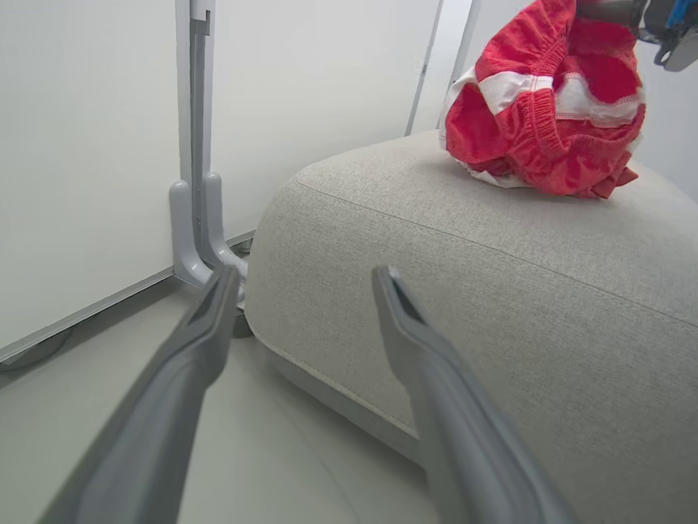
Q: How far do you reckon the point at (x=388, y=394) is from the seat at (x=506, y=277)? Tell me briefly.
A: My estimate is 17.5 centimetres.
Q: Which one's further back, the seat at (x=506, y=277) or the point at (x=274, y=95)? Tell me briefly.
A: The point at (x=274, y=95) is more distant.
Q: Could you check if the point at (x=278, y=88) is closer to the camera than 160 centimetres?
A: yes
